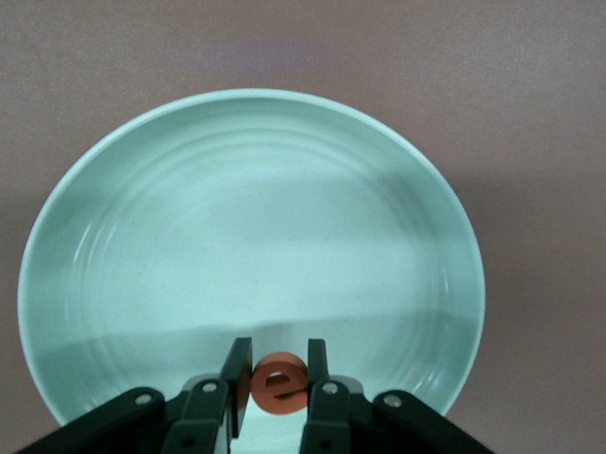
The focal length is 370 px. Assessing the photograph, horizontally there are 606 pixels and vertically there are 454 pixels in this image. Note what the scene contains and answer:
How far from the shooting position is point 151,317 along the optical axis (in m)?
0.175

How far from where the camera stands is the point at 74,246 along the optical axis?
6.07 inches

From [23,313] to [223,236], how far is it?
85mm

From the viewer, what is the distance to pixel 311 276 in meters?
0.178

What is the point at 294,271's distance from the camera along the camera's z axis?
17.6 cm

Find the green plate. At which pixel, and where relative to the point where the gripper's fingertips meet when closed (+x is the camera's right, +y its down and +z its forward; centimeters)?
(170,246), offset (-5.1, -5.2, 0.4)

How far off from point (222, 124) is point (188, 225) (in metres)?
0.049

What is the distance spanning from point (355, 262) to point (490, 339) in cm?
9.0

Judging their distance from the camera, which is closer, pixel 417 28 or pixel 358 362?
pixel 417 28

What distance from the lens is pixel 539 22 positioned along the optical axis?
6.36 inches

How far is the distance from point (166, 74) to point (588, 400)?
0.935 ft

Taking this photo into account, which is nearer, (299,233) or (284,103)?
(284,103)

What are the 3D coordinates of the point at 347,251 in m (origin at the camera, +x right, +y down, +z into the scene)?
(0.020, 0.011, 0.176)

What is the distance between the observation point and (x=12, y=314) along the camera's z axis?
0.568 ft

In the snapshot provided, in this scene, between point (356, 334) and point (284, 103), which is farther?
point (356, 334)

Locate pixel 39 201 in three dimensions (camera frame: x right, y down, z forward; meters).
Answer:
(-0.119, -0.012, 0.162)

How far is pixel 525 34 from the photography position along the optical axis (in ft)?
0.532

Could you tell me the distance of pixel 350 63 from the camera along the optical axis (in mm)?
159
